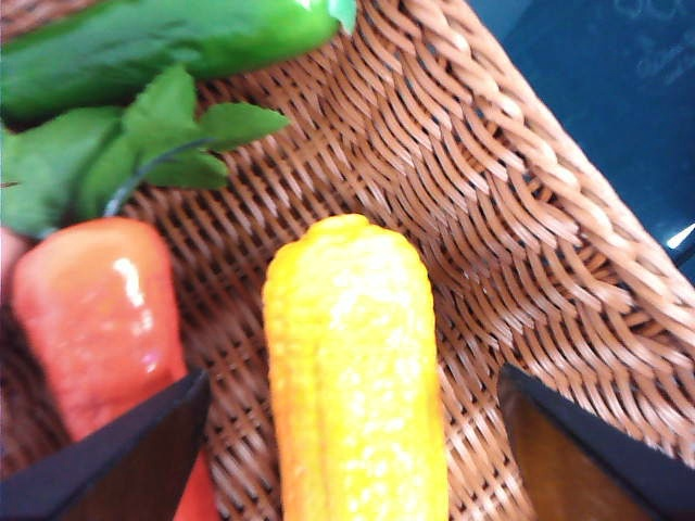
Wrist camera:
Question: Someone directly in front of the camera, looking back at it, wants to face the pepper at 92,290. Should they turn left or right?
Answer: right

Question: If the arm picks up objects in order from the left of the image to the right, which does it grab first, the pepper at 92,290 or the corn?
Answer: the pepper

